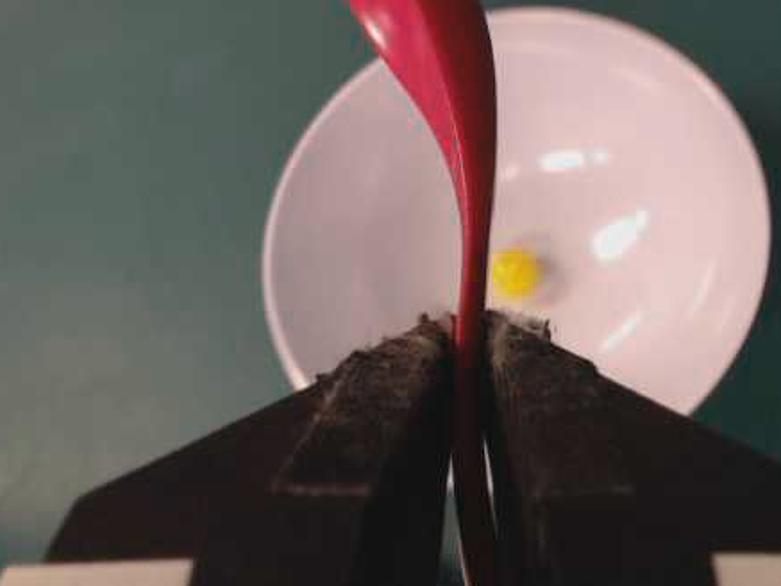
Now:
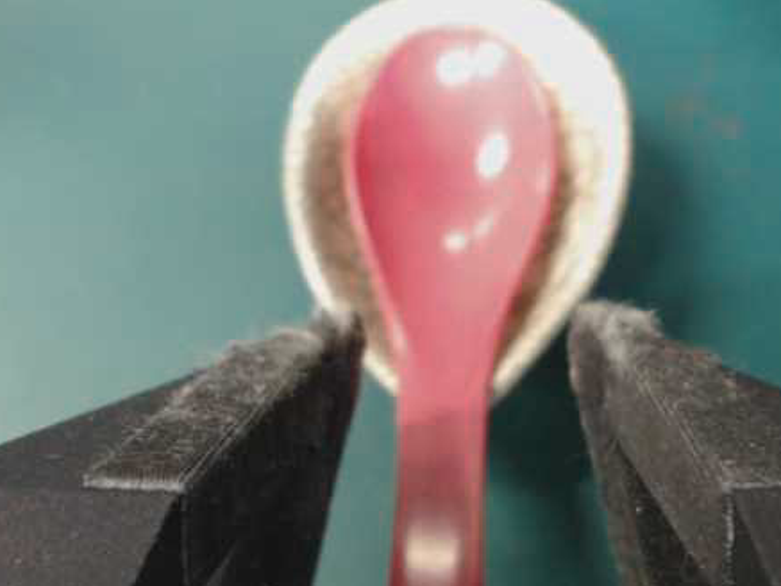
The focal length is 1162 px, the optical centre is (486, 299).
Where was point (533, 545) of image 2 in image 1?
out of view
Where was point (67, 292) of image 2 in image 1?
out of view
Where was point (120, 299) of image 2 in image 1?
out of view
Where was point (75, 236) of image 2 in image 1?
out of view
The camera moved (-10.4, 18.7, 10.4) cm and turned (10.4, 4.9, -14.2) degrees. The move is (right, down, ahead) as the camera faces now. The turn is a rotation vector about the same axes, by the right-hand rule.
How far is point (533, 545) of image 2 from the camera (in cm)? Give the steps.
Match in image 1: out of view, so can't triangulate
Estimated depth ≈ 20.4 cm
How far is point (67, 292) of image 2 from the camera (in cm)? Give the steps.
Match in image 1: out of view, so can't triangulate
Estimated depth ≈ 23.4 cm
